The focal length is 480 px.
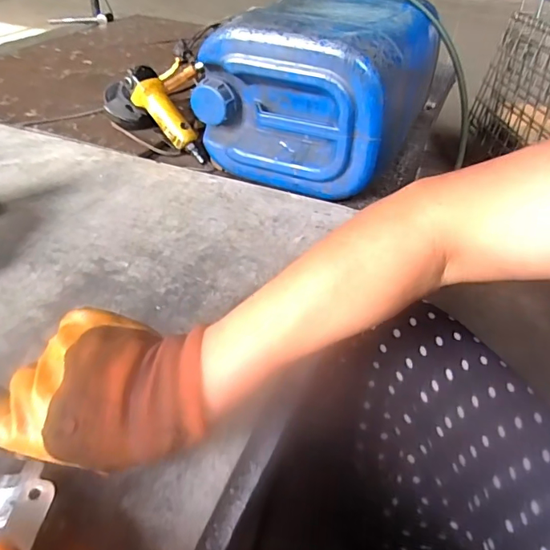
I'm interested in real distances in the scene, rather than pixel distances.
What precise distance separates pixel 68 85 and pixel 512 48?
1.221m

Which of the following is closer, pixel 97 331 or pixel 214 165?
pixel 97 331

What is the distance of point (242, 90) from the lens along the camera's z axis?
667mm

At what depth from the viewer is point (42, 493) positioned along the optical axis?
1.108ft

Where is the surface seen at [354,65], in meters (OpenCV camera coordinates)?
(0.099, -0.261, 0.556)

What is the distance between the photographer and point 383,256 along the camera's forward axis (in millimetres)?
324

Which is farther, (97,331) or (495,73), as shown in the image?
(495,73)

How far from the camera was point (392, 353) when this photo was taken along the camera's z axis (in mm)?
511

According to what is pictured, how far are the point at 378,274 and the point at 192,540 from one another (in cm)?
21.1

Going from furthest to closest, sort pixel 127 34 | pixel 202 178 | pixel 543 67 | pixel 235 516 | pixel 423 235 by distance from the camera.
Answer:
pixel 127 34 → pixel 543 67 → pixel 202 178 → pixel 235 516 → pixel 423 235

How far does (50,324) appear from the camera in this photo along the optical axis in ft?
1.617

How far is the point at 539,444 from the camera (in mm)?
461

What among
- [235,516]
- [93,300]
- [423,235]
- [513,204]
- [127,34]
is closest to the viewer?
[513,204]

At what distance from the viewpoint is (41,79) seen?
101.2 cm

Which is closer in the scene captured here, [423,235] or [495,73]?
[423,235]

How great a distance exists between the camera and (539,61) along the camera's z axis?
1.173 meters

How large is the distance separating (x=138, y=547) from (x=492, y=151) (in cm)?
137.9

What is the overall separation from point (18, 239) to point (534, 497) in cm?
59.6

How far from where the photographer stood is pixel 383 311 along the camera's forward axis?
1.087 ft

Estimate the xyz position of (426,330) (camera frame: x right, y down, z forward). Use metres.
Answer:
(0.153, 0.050, 0.505)

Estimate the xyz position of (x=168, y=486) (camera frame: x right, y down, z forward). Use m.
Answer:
(-0.075, 0.144, 0.386)

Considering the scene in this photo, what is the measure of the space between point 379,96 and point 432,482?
0.422 metres

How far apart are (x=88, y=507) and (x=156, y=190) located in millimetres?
424
